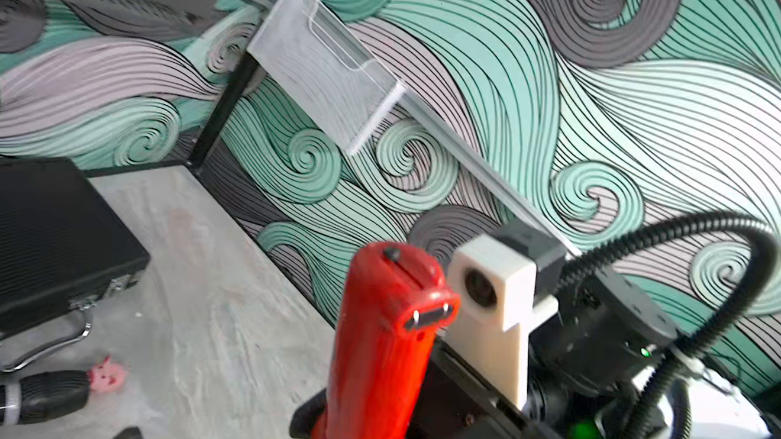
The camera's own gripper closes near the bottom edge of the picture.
The approach depth from the fingertips to the red flashlight seen at (400, 301) is about 4 centimetres.
In the wrist camera view, aligning the jaws with the red flashlight seen at (400, 301) takes a move of 2 centimetres to the right and 1 centimetre up.
